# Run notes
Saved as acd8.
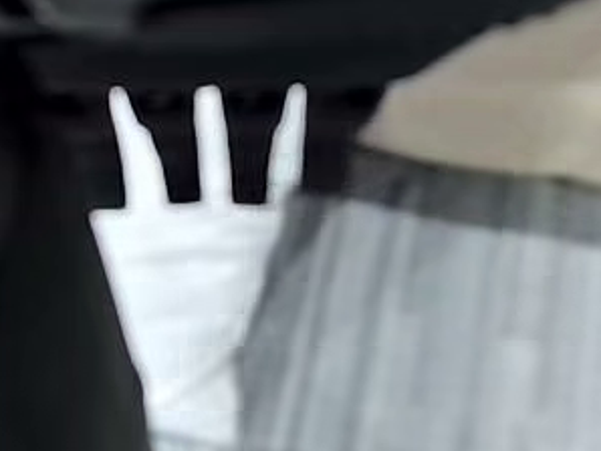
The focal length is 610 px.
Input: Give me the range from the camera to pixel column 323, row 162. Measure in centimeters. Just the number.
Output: 14.4
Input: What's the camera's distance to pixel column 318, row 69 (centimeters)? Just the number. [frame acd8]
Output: 6.6
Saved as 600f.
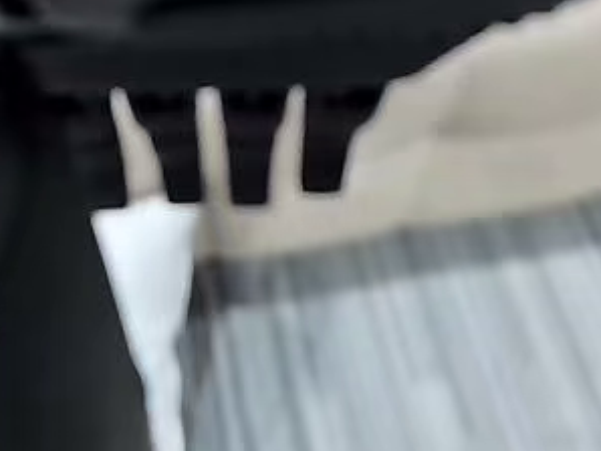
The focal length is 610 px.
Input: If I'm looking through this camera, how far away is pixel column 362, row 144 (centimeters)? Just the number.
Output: 49.2
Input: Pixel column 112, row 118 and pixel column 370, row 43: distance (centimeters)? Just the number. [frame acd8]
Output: 5.1
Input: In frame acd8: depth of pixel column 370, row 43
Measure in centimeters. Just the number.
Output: 6.2
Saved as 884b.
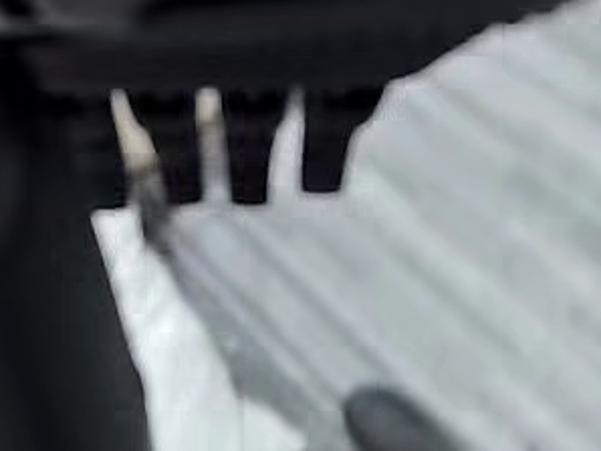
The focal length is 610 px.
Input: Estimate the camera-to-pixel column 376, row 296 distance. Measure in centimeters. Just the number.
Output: 62.8
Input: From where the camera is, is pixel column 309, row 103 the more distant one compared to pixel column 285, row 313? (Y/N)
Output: N
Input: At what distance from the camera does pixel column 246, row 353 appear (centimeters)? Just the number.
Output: 62.1
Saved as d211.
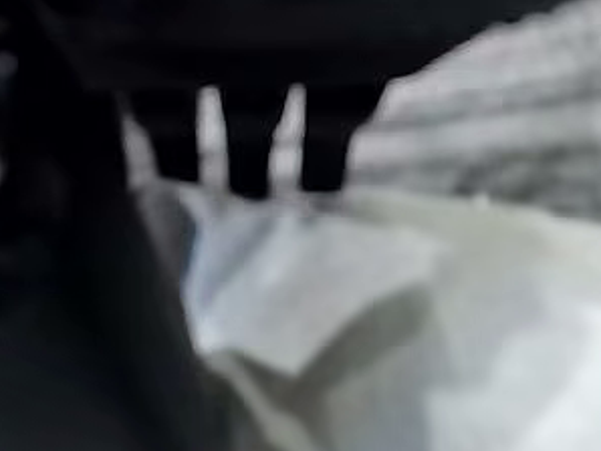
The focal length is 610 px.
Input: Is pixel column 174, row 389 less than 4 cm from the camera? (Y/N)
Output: N
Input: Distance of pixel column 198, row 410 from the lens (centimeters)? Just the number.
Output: 8.1
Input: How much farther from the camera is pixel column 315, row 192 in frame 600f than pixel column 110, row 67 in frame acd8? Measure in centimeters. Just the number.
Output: 8.6
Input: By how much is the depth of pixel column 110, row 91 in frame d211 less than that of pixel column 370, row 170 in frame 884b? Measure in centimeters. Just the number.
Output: 61.1
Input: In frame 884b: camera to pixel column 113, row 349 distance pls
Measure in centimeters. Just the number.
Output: 6.7
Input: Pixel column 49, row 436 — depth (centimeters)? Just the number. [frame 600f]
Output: 6.2
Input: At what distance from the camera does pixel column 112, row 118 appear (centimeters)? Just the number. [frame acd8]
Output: 9.6
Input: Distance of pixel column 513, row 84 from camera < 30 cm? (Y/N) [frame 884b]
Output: N
